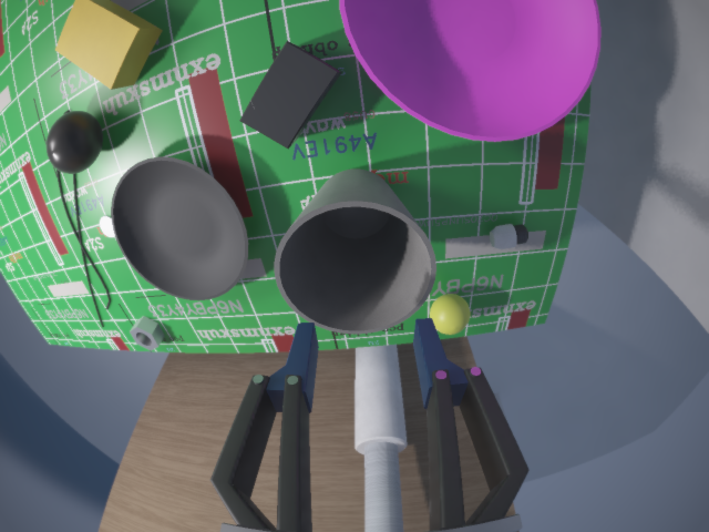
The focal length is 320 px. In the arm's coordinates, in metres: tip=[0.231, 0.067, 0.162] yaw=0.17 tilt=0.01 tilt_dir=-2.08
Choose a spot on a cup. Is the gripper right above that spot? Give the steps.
Cup: at (355, 257)
Spot straight below the gripper: (362, 224)
Error right in the picture ~ -0.007 m
Error up in the picture ~ -0.017 m
Picture right, in the arm's axes = (cos(yaw), sin(yaw)) = (cos(0.17), sin(0.17)) = (0.986, 0.169)
Picture up, in the arm's axes = (-sin(yaw), cos(yaw)) = (-0.169, 0.986)
Move = error right * picture right + error up * picture up = -0.007 * (0.986, 0.169) + (-0.017) * (-0.169, 0.986) = (-0.004, -0.018) m
Target = tip + move = (0.231, 0.067) + (-0.004, -0.018) = (0.227, 0.049) m
Distance to move = sqrt((-0.004)**2 + (-0.018)**2) = 0.018 m
Lined up (within 0.02 m)? 0.018 < 0.02, so yes
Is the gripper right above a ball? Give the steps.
Ball: at (450, 314)
Spot straight below the gripper: (362, 224)
Error right in the picture ~ 0.077 m
Error up in the picture ~ -0.078 m
Picture right, in the arm's axes = (cos(yaw), sin(yaw)) = (cos(0.17), sin(0.17)) = (0.986, 0.169)
Picture up, in the arm's axes = (-sin(yaw), cos(yaw)) = (-0.169, 0.986)
Move = error right * picture right + error up * picture up = 0.077 * (0.986, 0.169) + (-0.078) * (-0.169, 0.986) = (0.089, -0.064) m
Target = tip + move = (0.231, 0.067) + (0.089, -0.064) = (0.320, 0.003) m
Distance to move = sqrt(0.089**2 + (-0.064)**2) = 0.110 m
Lined up (within 0.02 m)? 0.110 >= 0.02, so no
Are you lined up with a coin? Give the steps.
Coin: at (106, 226)
Spot straight below the gripper: (362, 224)
Error right in the picture ~ -0.269 m
Error up in the picture ~ 0.018 m
Picture right, in the arm's axes = (cos(yaw), sin(yaw)) = (cos(0.17), sin(0.17)) = (0.986, 0.169)
Picture up, in the arm's axes = (-sin(yaw), cos(yaw)) = (-0.169, 0.986)
Move = error right * picture right + error up * picture up = -0.269 * (0.986, 0.169) + 0.018 * (-0.169, 0.986) = (-0.268, -0.028) m
Target = tip + move = (0.231, 0.067) + (-0.268, -0.028) = (-0.037, 0.039) m
Distance to move = sqrt((-0.268)**2 + (-0.028)**2) = 0.269 m
Lined up (within 0.02 m)? 0.269 >= 0.02, so no
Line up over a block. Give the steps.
Block: at (289, 94)
Spot straight below the gripper: (362, 224)
Error right in the picture ~ -0.042 m
Error up in the picture ~ 0.110 m
Picture right, in the arm's axes = (cos(yaw), sin(yaw)) = (cos(0.17), sin(0.17)) = (0.986, 0.169)
Picture up, in the arm's axes = (-sin(yaw), cos(yaw)) = (-0.169, 0.986)
Move = error right * picture right + error up * picture up = -0.042 * (0.986, 0.169) + 0.110 * (-0.169, 0.986) = (-0.060, 0.101) m
Target = tip + move = (0.231, 0.067) + (-0.060, 0.101) = (0.171, 0.168) m
Distance to move = sqrt((-0.060)**2 + 0.101**2) = 0.117 m
Lined up to begin with (within 0.02 m)? 0.117 >= 0.02, so no
